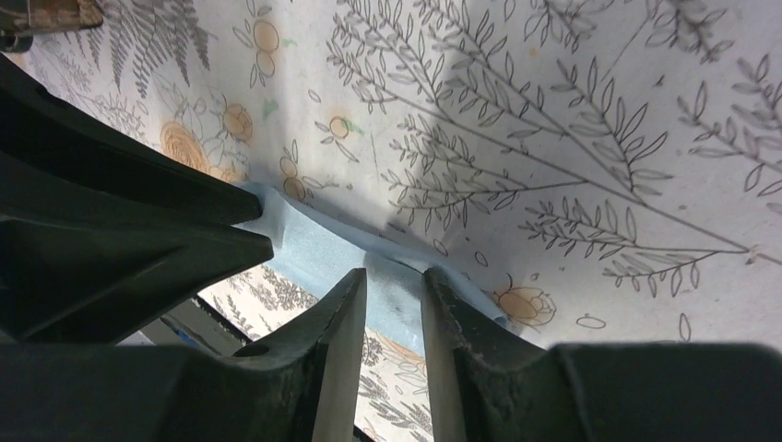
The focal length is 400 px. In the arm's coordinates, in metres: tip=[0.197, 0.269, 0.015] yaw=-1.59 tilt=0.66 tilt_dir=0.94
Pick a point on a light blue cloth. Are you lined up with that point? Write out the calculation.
Light blue cloth: pixel (324, 248)
Spot straight below the gripper: (403, 264)
Error right in the picture ≈ -0.037 m
Error up in the picture ≈ -0.002 m
Picture right, in the arm's axes = (cos(yaw), sin(yaw)) = (cos(-1.59), sin(-1.59)) = (-0.019, -1.000)
Picture up, in the arm's axes = (-sin(yaw), cos(yaw)) = (1.000, -0.019)
Move = error right × picture right + error up × picture up = -0.037 × (-0.019, -1.000) + (-0.002) × (1.000, -0.019) = (-0.001, 0.037) m
Goal = tip + move = (0.197, 0.269) + (-0.001, 0.037) = (0.196, 0.306) m
Distance to move = √((-0.001)² + 0.037²) = 0.037 m
Lined up (within 0.02 m)? 0.037 ≥ 0.02, so no
